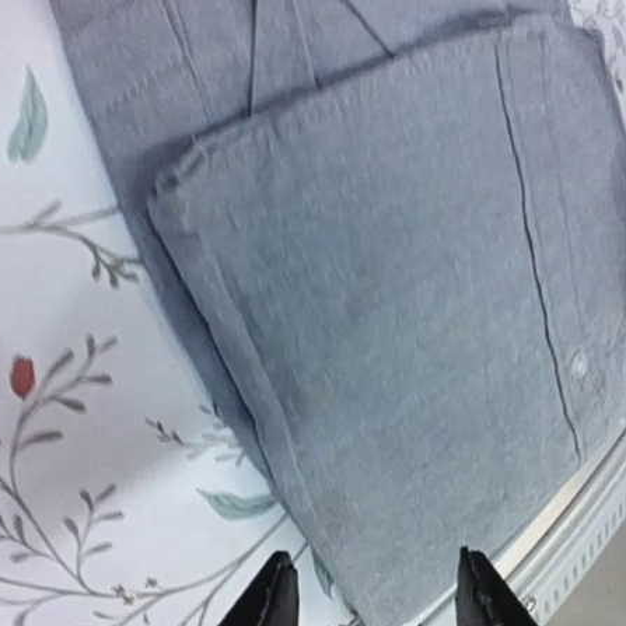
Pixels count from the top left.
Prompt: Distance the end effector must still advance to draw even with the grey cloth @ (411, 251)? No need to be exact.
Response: 3 inches

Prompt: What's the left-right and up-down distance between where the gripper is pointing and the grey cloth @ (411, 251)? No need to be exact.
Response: Right 0 inches, up 2 inches

